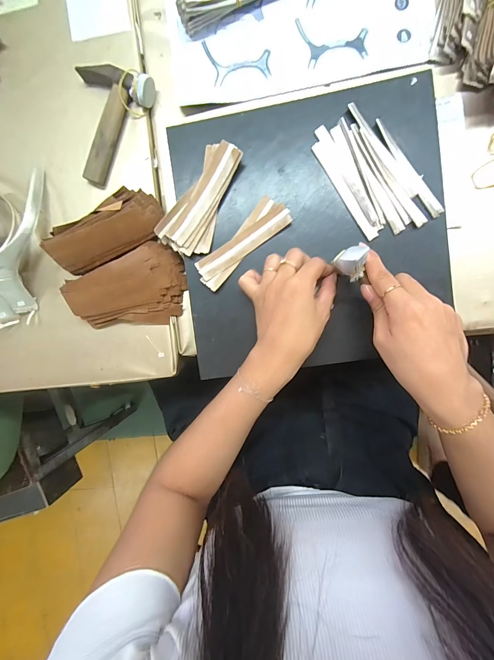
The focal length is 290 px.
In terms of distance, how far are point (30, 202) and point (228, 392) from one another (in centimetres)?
33.6

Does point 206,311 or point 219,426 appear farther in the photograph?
point 206,311

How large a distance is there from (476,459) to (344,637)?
19.1cm

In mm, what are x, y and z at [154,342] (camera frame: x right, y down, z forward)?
(-121, 17, 383)

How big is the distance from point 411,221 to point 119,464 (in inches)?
51.67

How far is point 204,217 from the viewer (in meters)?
0.340

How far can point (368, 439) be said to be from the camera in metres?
0.416

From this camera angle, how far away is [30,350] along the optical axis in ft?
1.291

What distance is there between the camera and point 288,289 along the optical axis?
0.917 ft

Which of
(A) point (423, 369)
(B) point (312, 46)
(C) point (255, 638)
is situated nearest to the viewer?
(C) point (255, 638)

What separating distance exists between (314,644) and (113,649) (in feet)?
0.380

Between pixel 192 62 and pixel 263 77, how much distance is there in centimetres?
9.1

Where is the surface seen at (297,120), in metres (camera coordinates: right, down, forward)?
(0.058, -0.236, 0.330)

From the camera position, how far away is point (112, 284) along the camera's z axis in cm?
33.8

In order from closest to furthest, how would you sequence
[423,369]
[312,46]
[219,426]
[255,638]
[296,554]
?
[255,638] < [296,554] < [423,369] < [219,426] < [312,46]

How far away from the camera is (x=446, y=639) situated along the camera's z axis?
6.08 inches

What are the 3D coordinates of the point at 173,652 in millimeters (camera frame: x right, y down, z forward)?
(-42, 182, 166)

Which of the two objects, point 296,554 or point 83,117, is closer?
point 296,554

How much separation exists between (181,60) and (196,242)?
0.751 feet

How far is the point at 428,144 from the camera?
31.8 cm

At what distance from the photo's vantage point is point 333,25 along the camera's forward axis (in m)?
0.338

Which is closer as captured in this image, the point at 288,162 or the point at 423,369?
the point at 423,369

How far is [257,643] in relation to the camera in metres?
0.152
